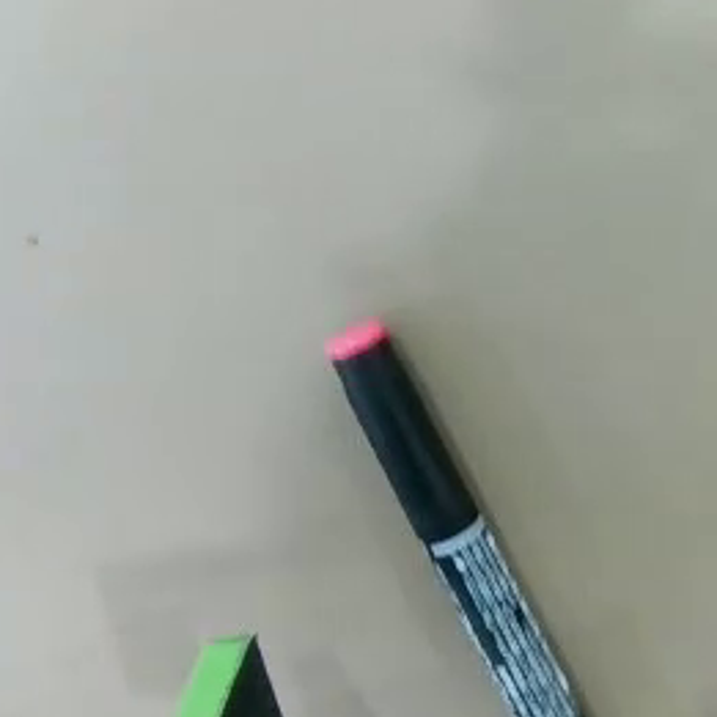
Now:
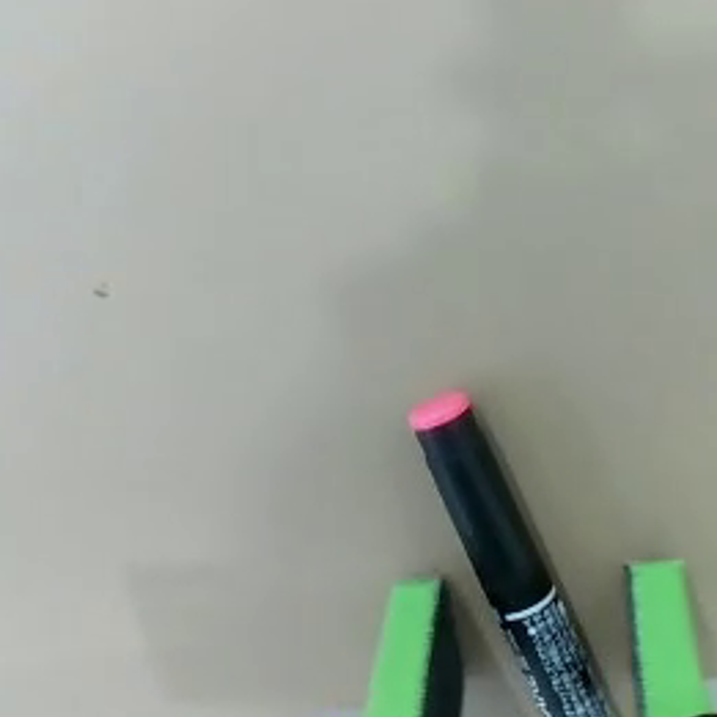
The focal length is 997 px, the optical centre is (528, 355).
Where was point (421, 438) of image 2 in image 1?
[338, 369]
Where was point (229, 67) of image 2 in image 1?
[146, 16]
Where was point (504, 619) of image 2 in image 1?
[432, 554]
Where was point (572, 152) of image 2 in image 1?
[476, 77]
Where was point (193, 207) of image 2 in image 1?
[117, 153]
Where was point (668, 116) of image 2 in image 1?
[571, 37]
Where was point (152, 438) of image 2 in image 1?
[88, 383]
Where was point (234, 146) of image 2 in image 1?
[153, 92]
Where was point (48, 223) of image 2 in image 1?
out of view
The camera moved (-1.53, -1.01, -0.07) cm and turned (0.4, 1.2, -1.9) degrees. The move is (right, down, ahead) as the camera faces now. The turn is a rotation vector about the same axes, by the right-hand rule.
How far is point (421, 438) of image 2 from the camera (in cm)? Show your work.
In image 1: (338, 369)
Lens distortion: small
Without the rotation = (338, 369) rotated by (-0.4, -1.2, 1.9) degrees = (316, 369)
Disparity in x = 316 - 421 = -105 px
Pixels from centre = 316 - 528 = -212 px
Depth = (focal length * move right - pixels from centre * move ahead) / disparity = (997 * (-1.53) - (-212) * (-0.07)) / (-105) = (-1525.41 - 14.84) / (-105) = -1540.25 / (-105) = 14.7 cm
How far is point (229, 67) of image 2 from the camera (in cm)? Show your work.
In image 1: (146, 16)
Lens distortion: too large to triangulate
Estimated depth: about 13.6 cm
